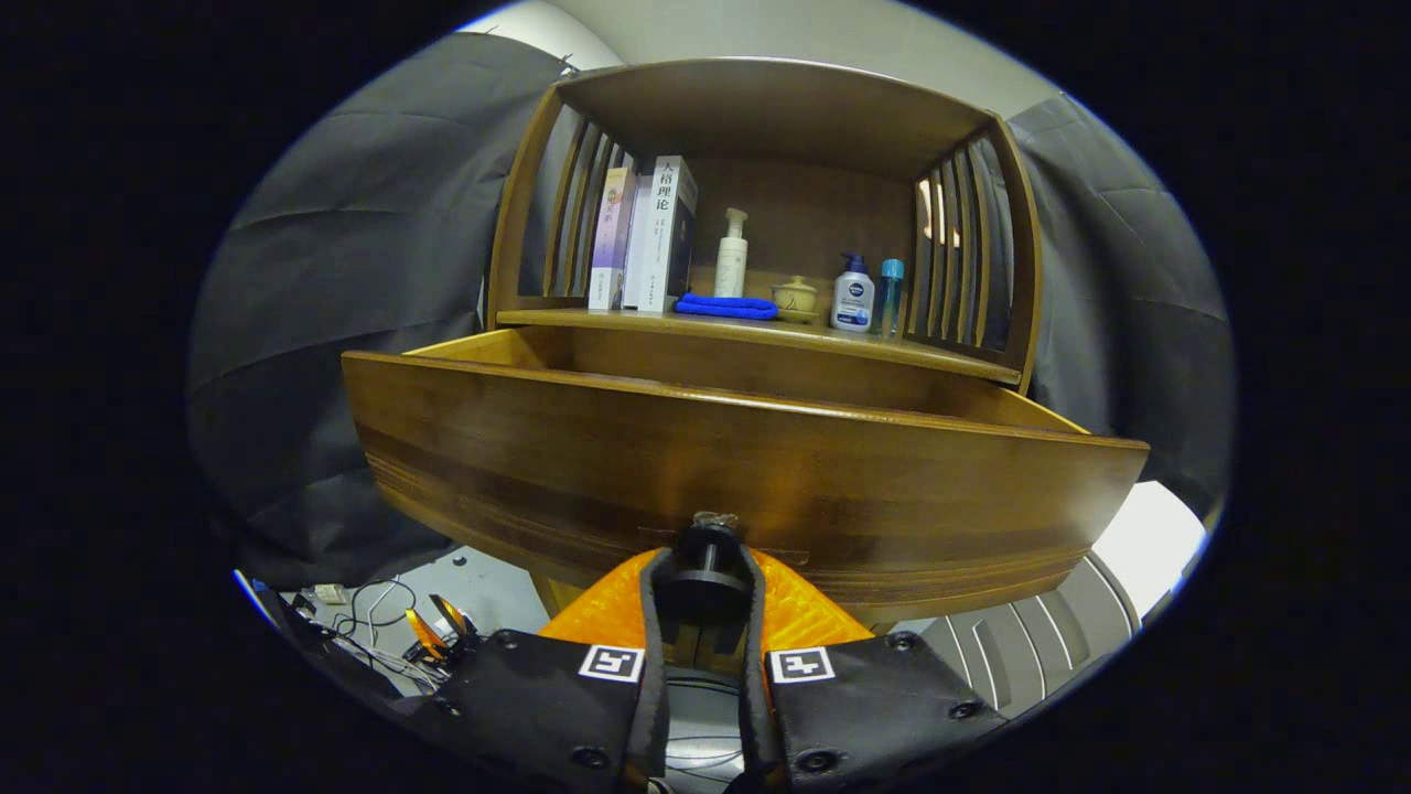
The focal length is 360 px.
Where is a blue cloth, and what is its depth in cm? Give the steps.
Pixel: (722, 307)
Endpoints: (676, 302), (777, 311)
Apparent span = sqrt((777 - 676)**2 + (311 - 302)**2) = 101 px
Actual span ~ 13.6 cm
Depth = focal length * actual span / apparent span = 360 * 13.6 / 101 = 48.5 cm
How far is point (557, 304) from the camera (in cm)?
43.0
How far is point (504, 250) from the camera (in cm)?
29.6
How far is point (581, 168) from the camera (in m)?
0.381
